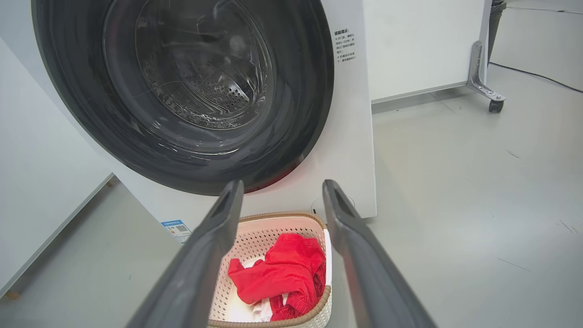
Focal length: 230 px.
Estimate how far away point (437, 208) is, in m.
0.593
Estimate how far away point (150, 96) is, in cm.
46.2
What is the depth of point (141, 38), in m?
0.393
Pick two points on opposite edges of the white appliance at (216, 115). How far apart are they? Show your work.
Physical size: about 62.1 cm
Opposite edges: (64, 115), (370, 115)
Size in the image = 370 - 64 = 306 px
